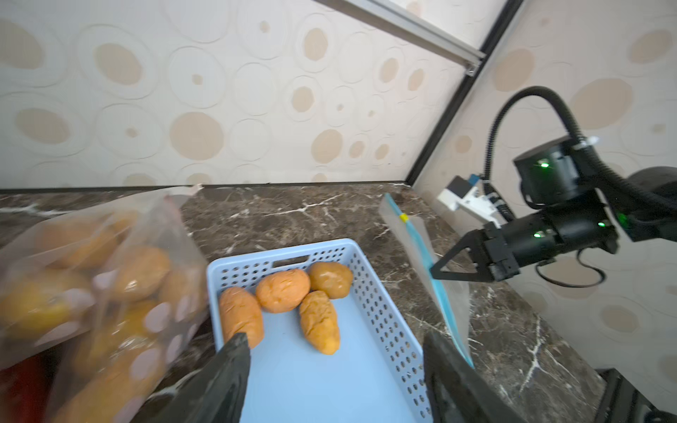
Determine the vertical component, in the gripper camera image, of the blue basket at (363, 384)'s offset from the gripper's pointing line. Use centimetres. Tell me briefly.

You need 29.1 centimetres down.

Distance from the jaw tips to the blue basket along the approach axis? Use centimetres. Tell me briefly.

It's 14.6 centimetres.

Is the small wrinkled potato at (316, 310) found on the right side of the jaws from the camera's view? Write 1 for yes and 0 for no.

0

Is the blue basket to the gripper's left or to its right? Tell me briefly.

Should be right.

Tell me the along-axis distance from the gripper's tips to the small wrinkled potato at (316, 310). Use centimetres. Tell me briefly.

19.7 centimetres.

Relative to the TCP, is the wrinkled orange potato at (283, 288) off to the right? Write 1 for yes and 0 for no.

0

